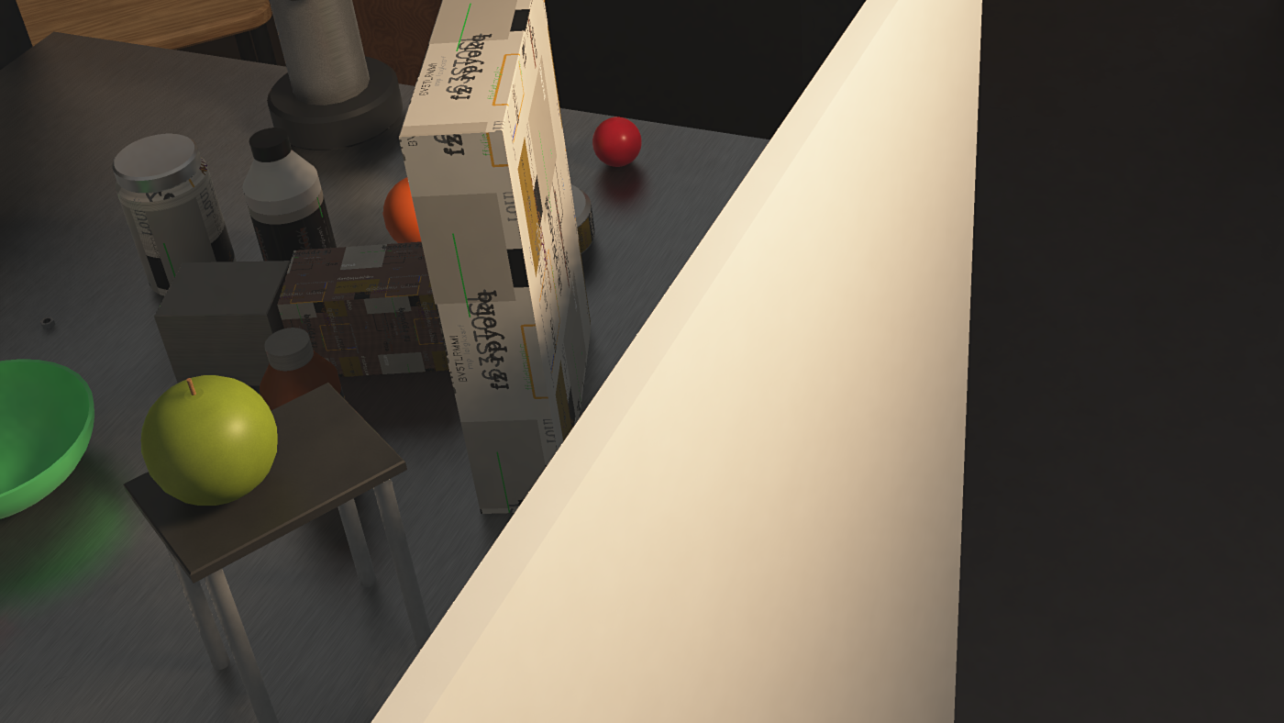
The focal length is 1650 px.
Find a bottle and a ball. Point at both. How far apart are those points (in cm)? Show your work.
Bottle: at (284, 198), depth ≈ 128.4 cm
Ball: at (616, 141), depth ≈ 141.2 cm
Difference in the image plane ≈ 26.3 cm
Depth difference = 141.2 − 128.4 = 12.8 cm
Distance = √(difference in the image plane² + depth difference²) = √(26.3² + 12.8²) = 29.2 cm
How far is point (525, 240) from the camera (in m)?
0.989
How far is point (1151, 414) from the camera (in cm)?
241.7
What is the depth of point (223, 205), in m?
1.454
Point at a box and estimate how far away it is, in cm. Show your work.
Pixel: (366, 308)
Edge pixels: (356, 246), (365, 375)
Apparent span = √((365 − 356)² + (375 − 246)²) = 129 px
Actual span ≈ 9.8 cm
Depth = focal length × actual span ÷ apparent span = 1650 × 9.8 ÷ 129 = 125.3 cm
